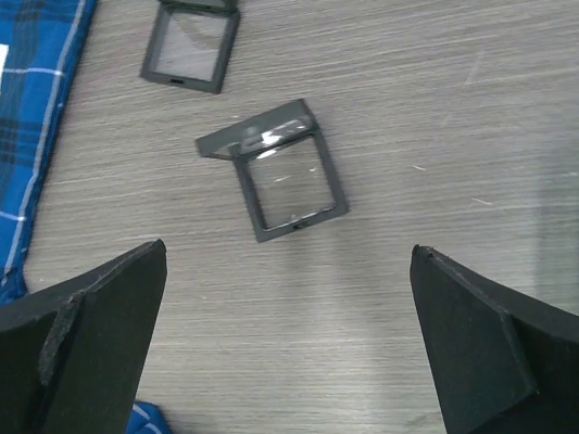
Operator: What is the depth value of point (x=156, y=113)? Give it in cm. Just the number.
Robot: 34.5
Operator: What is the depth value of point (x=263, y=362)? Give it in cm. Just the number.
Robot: 31.1
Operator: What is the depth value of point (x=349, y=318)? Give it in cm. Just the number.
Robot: 30.1
